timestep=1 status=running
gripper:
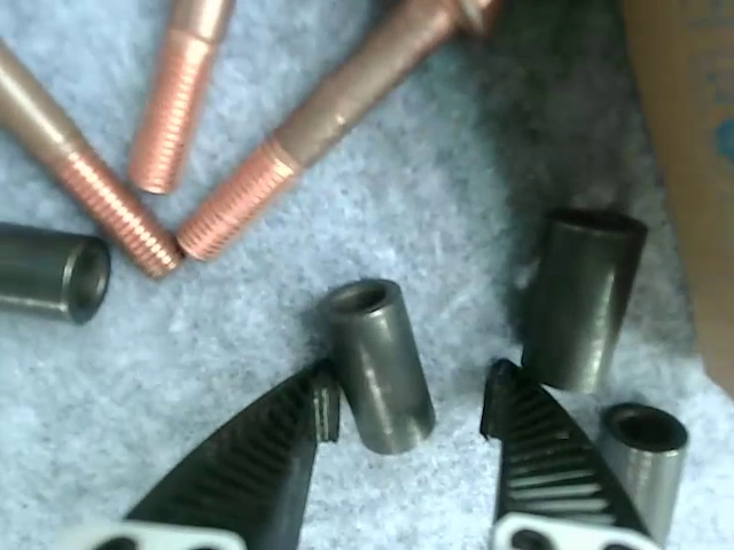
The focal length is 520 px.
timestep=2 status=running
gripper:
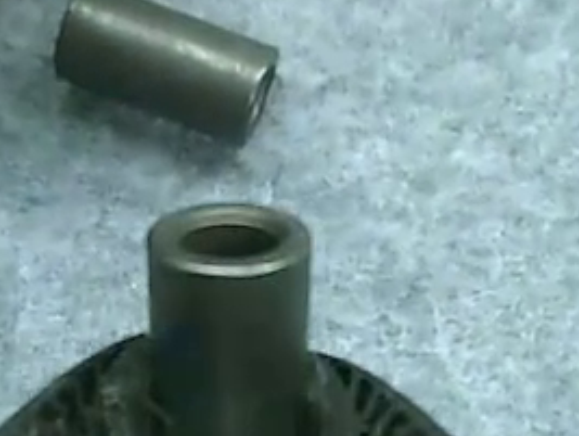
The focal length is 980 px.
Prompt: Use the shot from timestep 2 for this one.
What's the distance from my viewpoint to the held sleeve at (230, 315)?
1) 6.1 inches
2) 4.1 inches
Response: 2

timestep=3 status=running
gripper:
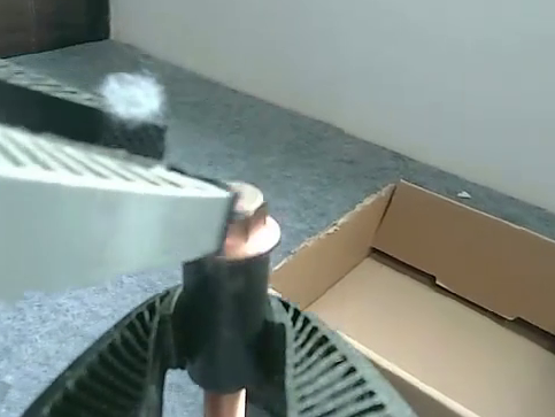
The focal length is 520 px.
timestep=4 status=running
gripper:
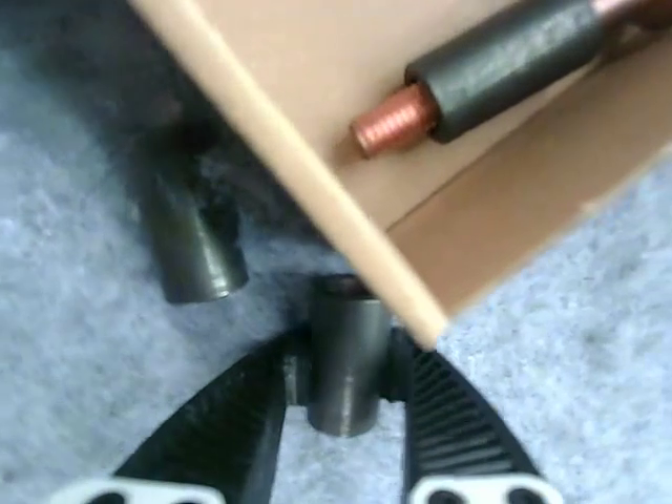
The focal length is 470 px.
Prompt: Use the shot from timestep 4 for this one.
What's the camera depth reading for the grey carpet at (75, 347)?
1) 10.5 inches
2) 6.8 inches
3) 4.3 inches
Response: 3

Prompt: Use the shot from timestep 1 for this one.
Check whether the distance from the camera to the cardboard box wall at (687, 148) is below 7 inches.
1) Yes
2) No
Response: 1

